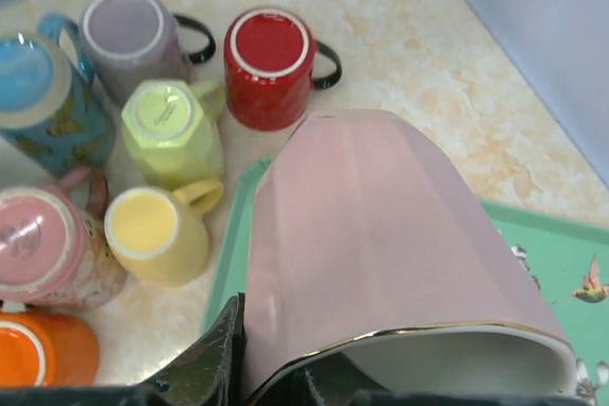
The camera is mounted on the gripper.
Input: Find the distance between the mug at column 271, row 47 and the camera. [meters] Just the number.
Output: 0.367
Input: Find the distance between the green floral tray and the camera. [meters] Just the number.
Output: 0.432
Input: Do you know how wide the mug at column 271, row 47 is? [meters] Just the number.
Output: 0.106
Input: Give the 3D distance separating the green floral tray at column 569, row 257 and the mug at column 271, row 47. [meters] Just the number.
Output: 0.369
